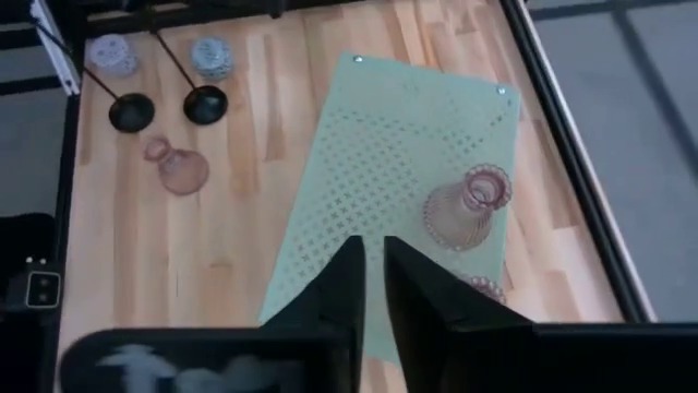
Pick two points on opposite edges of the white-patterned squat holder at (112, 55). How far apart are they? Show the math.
True span ~ 5.8 cm
Edges: (101, 69), (128, 42)
Span in pixels = sqrt((128 - 101)**2 + (69 - 42)**2) = 38 px
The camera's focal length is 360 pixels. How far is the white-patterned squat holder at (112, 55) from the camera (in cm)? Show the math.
Depth = focal length * true span / span in pixels = 360 * 5.8 / 38 = 54.9 cm
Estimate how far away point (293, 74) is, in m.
0.58
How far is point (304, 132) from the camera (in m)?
0.54
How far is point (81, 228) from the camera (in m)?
0.50
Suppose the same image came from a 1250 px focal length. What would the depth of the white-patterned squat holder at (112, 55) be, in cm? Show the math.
Depth = focal length * true span / span in pixels = 1250 * 5.8 / 38 = 190.8 cm
